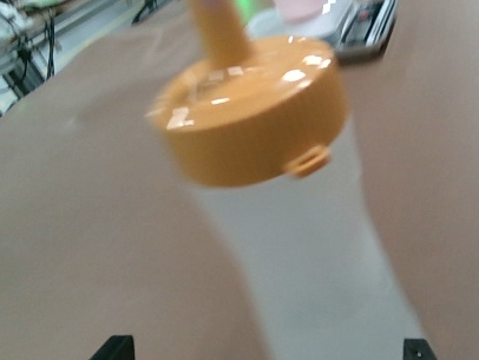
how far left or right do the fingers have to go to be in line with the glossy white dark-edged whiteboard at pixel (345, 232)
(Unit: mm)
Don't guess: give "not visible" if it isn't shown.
not visible
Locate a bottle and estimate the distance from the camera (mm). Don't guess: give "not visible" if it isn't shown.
(301, 287), 174 millimetres
